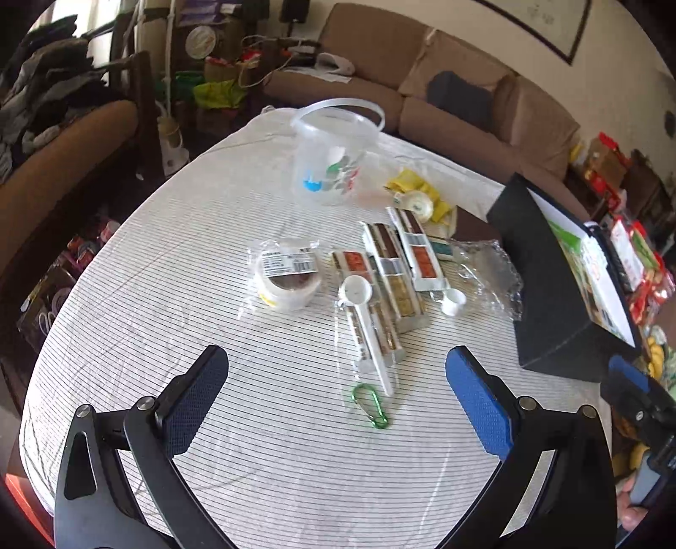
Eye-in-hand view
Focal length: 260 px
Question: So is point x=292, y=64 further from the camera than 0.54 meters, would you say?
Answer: yes

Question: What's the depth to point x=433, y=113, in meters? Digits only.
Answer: 0.957

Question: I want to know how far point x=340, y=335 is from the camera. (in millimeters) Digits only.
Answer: 234

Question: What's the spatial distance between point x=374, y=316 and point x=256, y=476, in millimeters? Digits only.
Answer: 175

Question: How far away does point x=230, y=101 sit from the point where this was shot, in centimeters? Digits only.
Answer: 99.3

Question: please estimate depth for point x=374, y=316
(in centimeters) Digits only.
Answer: 24.0

